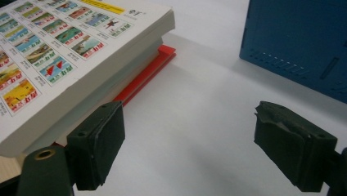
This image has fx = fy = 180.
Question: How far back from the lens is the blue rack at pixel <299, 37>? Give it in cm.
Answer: Roughly 15.5 cm.

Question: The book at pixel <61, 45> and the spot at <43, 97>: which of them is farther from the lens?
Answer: The book at pixel <61, 45>, I'd say.

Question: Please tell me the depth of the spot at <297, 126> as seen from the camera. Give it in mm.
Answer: Close to 69 mm.

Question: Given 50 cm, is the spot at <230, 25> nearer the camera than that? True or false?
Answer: True.

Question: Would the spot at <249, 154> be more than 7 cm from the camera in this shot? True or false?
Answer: True.

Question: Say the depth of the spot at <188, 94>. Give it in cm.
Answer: Roughly 19.4 cm from the viewpoint.

